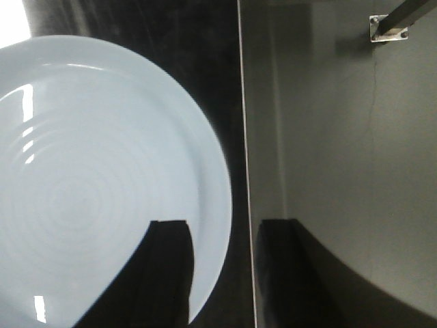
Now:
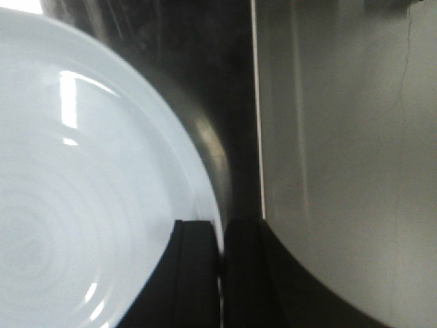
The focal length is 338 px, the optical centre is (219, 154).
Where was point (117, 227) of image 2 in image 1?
[142, 167]
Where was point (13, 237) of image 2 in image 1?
[63, 176]
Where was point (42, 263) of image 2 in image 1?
[84, 194]
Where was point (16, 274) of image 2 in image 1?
[63, 204]
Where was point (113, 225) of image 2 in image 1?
[139, 166]
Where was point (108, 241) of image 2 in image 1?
[135, 177]
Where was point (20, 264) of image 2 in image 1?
[67, 196]
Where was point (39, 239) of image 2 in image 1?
[83, 176]
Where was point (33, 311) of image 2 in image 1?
[74, 231]
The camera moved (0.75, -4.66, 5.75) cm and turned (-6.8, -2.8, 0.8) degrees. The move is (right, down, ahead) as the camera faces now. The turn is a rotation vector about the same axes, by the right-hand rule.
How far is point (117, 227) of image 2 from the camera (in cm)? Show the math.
In image 1: (142, 167)
Lens distortion: small
With the camera's turn undone = (142, 167) rotated by (6.8, 2.8, -0.8) degrees = (159, 128)
Disparity in y = 128 - 227 = -99 px
Pixels from centre = 128 - 154 = -26 px
Depth = (focal length * move down - pixels from centre * move ahead) / disparity = (338 * (-4.66) - (-26) * 5.75) / (-99) = (-1575.08 - (-149.5)) / (-99) = -1425.58 / (-99) = 14.4 cm
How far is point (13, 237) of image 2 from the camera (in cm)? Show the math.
In image 1: (63, 176)
Lens distortion: small
With the camera's turn undone = (63, 176) rotated by (6.8, 2.8, -0.8) degrees = (83, 138)
Disparity in y = 138 - 237 = -99 px
Pixels from centre = 138 - 154 = -16 px
Depth = (focal length * move down - pixels from centre * move ahead) / disparity = (338 * (-4.66) - (-16) * 5.75) / (-99) = (-1575.08 - (-92)) / (-99) = -1483.08 / (-99) = 15.0 cm
